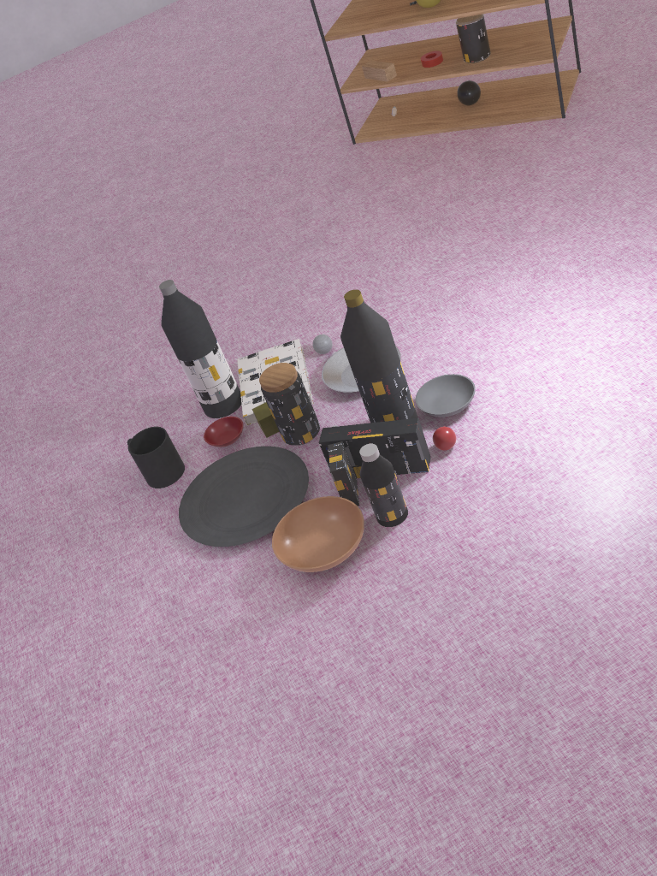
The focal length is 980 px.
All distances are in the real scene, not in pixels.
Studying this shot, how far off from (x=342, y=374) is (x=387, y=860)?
1.031m

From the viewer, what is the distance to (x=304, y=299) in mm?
2296

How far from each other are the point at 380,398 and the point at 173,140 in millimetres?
1879

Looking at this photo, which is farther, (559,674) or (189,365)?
(189,365)

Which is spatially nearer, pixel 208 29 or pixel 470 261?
pixel 470 261

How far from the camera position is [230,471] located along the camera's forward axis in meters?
1.898

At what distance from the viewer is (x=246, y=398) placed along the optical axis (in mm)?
2032

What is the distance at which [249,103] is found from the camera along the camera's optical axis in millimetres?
3324

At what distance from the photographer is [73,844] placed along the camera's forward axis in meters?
1.398

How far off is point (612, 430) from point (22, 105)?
3244 mm

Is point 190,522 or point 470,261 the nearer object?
point 190,522

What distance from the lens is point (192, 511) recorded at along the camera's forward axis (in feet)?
6.037

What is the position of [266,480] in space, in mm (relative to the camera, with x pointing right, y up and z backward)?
(-117, -80, -1854)

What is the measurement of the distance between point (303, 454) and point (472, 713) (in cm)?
67.3

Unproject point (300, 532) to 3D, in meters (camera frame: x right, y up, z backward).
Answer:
(-0.049, -0.165, -1.714)

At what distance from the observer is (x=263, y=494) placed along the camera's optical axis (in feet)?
5.991

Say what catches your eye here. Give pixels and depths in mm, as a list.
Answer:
- ball [322,344]: 2079 mm
- bowl [446,395]: 1882 mm

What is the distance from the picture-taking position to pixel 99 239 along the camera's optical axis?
287.4 cm
